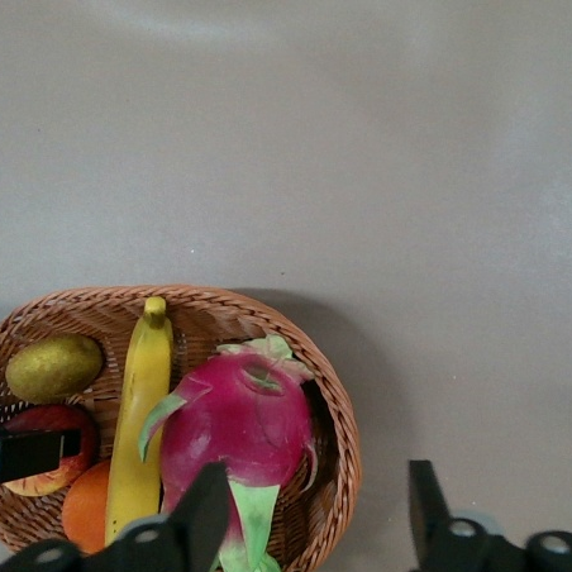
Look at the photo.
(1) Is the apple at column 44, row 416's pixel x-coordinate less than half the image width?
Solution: yes
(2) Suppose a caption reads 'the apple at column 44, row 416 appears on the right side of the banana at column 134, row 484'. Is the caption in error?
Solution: yes
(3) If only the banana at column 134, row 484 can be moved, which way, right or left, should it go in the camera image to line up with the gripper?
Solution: right
